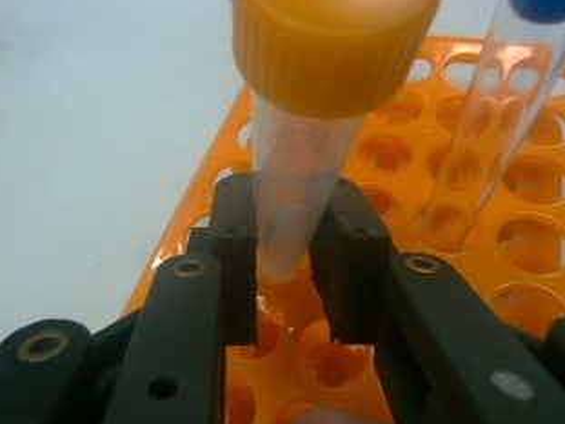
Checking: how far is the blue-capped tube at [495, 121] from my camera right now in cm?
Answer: 8.6 cm.
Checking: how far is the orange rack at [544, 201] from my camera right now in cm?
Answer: 12.2 cm.
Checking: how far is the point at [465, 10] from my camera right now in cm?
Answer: 24.4 cm.
